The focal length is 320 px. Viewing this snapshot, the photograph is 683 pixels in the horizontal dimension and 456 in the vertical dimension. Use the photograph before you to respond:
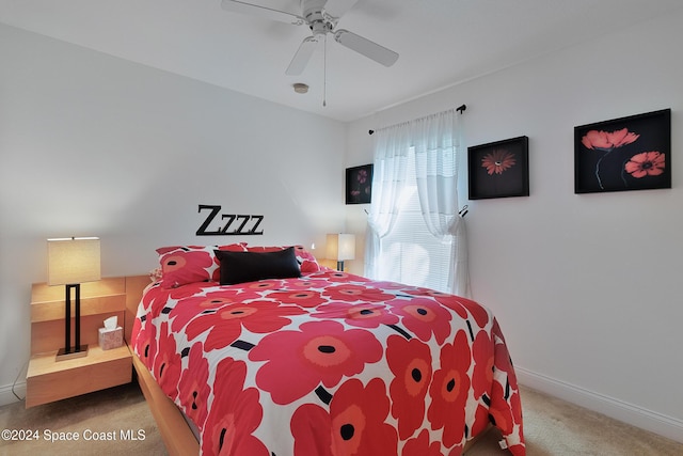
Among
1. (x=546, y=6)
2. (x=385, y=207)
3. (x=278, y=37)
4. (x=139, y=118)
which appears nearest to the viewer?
(x=546, y=6)

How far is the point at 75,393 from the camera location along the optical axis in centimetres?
206

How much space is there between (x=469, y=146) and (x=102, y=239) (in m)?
3.24

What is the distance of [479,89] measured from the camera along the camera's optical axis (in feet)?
9.48

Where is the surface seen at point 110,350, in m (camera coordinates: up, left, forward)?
(-0.90, 1.69, 2.34)

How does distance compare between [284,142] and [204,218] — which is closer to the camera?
[204,218]

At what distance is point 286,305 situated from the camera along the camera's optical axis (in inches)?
70.1

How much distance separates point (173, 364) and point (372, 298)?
44.2 inches

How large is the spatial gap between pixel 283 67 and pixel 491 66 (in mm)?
1773

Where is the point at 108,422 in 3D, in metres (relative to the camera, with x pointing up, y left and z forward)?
(-1.22, 1.47, 2.01)

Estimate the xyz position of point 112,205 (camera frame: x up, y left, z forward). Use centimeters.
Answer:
(18, 187, 261)

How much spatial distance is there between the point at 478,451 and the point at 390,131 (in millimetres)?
2955

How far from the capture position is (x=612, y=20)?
2.07 m

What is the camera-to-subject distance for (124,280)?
258cm

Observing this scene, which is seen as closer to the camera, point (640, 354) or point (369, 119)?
point (640, 354)

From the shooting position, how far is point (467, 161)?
2.93 metres

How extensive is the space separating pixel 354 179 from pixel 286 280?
1.93 metres

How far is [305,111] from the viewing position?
383cm

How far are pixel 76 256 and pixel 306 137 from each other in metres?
2.54

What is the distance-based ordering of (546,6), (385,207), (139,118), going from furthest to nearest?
(385,207) > (139,118) > (546,6)

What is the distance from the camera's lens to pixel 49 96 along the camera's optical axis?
236 centimetres

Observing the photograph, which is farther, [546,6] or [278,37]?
[278,37]

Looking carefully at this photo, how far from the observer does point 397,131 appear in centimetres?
351
